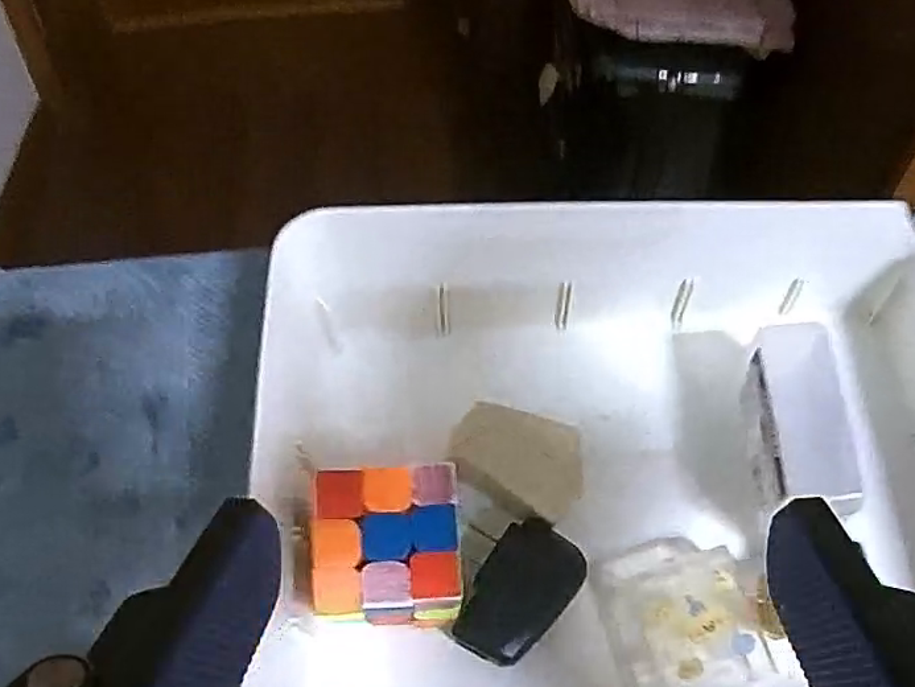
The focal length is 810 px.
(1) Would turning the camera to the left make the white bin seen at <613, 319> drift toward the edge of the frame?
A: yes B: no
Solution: A
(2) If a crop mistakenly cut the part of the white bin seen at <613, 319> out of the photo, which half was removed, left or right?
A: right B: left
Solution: A
